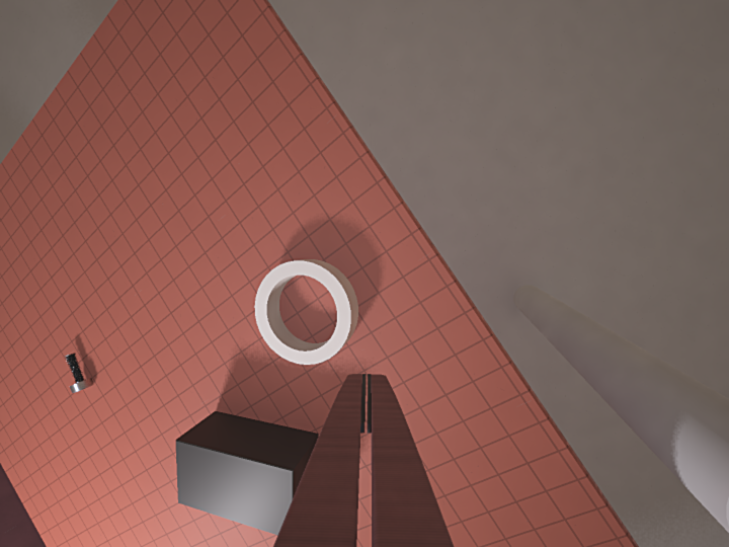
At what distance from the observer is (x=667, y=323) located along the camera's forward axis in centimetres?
93.6

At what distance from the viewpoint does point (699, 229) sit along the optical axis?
0.89 metres

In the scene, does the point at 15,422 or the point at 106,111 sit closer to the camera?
the point at 106,111

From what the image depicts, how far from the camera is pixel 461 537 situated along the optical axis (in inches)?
12.21

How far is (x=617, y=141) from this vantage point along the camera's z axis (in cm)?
92.1

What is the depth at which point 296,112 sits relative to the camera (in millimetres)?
308

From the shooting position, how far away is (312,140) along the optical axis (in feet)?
1.01

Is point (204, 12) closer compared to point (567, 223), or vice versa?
point (204, 12)

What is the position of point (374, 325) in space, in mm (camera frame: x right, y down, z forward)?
(10, 52, 310)

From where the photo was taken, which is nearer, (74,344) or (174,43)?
(174,43)

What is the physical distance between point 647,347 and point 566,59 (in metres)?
0.91

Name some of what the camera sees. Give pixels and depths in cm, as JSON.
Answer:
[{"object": "bolt", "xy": [78, 375], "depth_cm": 41.7}, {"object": "box", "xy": [242, 468], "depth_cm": 30.1}]

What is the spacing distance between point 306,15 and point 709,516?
6.931 feet

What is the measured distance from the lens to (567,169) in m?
0.96

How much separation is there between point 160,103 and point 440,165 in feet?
2.89

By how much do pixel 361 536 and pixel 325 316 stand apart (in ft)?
0.81

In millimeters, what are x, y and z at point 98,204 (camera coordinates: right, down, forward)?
(-333, -87, 391)

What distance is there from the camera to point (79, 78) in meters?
0.38
